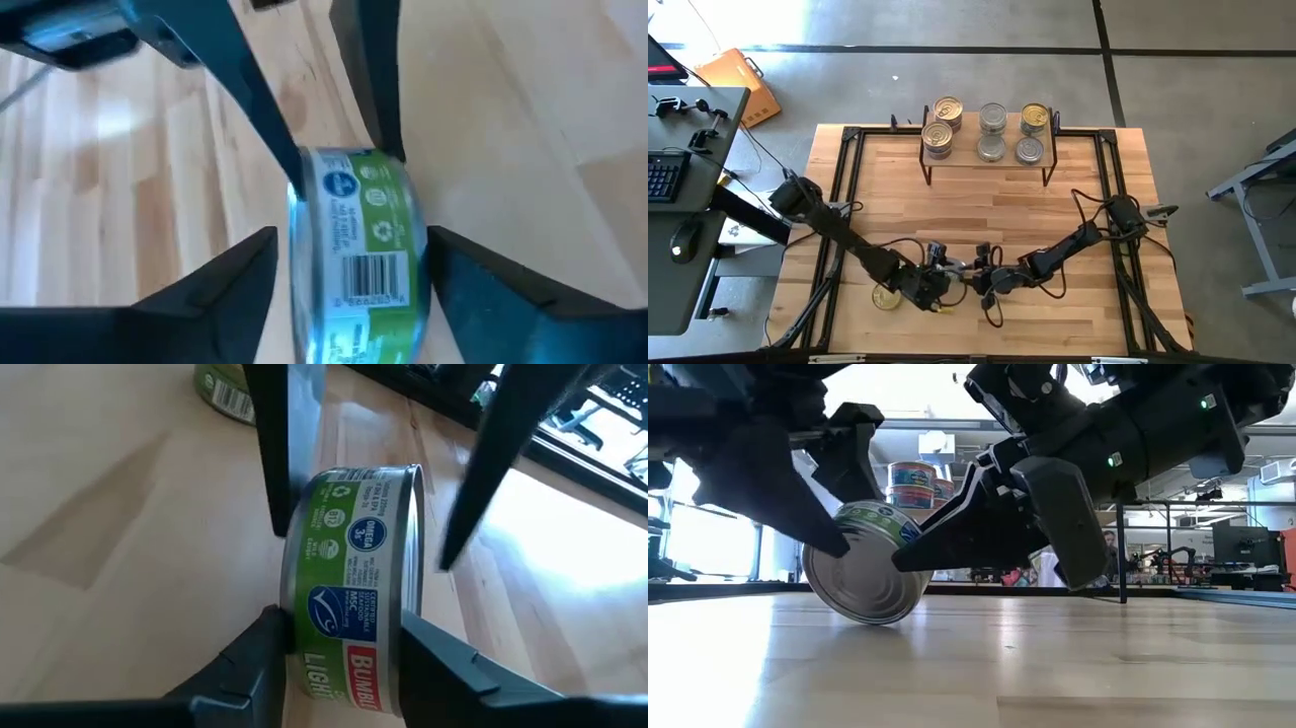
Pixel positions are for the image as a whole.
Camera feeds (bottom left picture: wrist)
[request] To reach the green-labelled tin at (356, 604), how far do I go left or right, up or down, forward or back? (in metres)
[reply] 0.001 right, then 0.013 up, then 0.012 back
